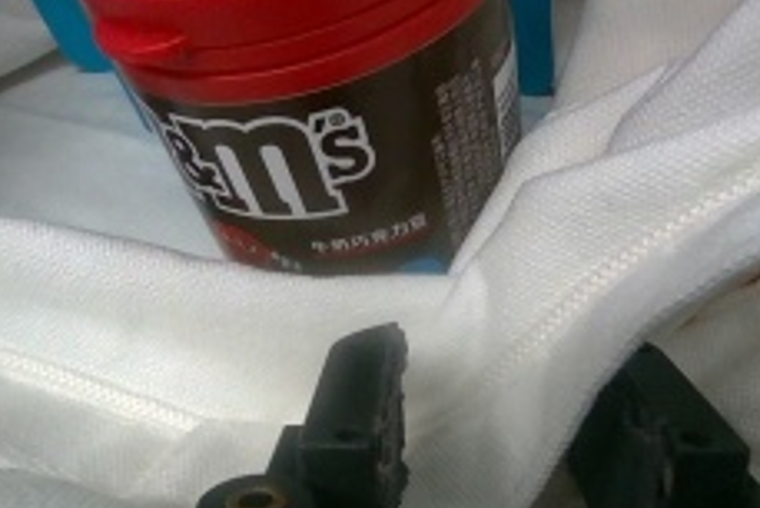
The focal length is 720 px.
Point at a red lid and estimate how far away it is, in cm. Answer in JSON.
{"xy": [316, 18], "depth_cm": 8.8}
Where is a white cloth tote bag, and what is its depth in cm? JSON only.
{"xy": [748, 214], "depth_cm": 7.1}
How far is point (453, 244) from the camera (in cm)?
12.4
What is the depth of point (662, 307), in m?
0.074
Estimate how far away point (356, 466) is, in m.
0.066
